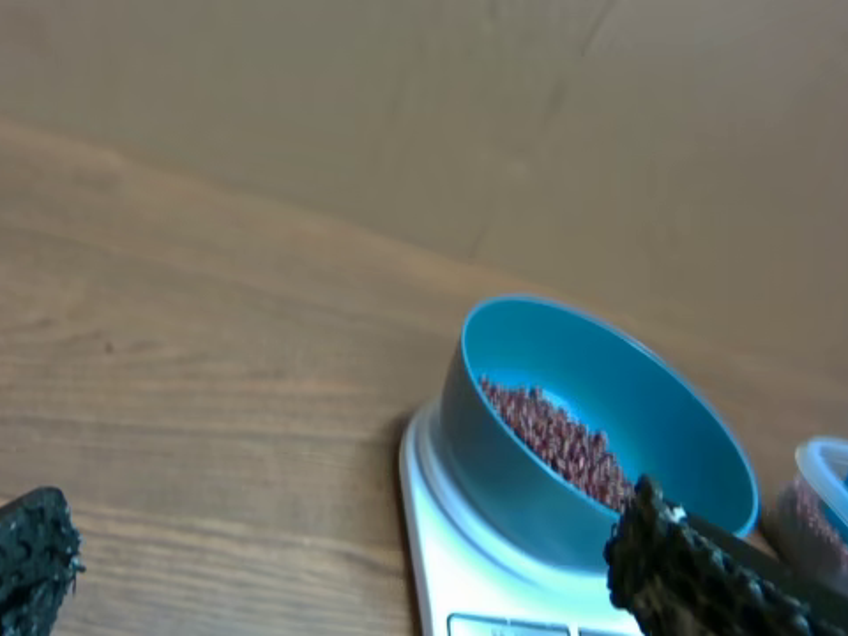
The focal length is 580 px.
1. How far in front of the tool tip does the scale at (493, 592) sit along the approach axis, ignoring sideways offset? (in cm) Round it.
12 centimetres in the pointing direction.
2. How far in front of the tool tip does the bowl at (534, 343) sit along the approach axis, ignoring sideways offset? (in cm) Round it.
26 centimetres in the pointing direction.
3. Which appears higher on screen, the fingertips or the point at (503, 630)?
The fingertips are higher in the photo.
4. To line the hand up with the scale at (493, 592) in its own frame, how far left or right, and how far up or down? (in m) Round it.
It's 0.07 metres to the right and 0.17 metres down in the gripper's frame.
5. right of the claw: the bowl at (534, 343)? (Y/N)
Y
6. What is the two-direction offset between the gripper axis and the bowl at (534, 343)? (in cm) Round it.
The in-plane displacement from the gripper axis to the bowl at (534, 343) amounts to 12 centimetres to the right and 11 centimetres down.
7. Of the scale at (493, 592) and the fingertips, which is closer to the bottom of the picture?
The scale at (493, 592) is nearer the bottom of the picture than the fingertips.
